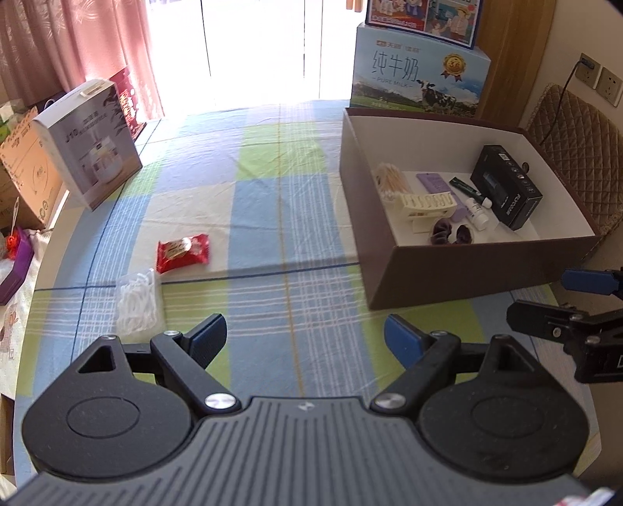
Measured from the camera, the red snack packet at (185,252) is 33.6 centimeters away.
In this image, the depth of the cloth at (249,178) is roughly 45.7 centimeters.
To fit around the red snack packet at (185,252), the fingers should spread 3.4 centimeters.
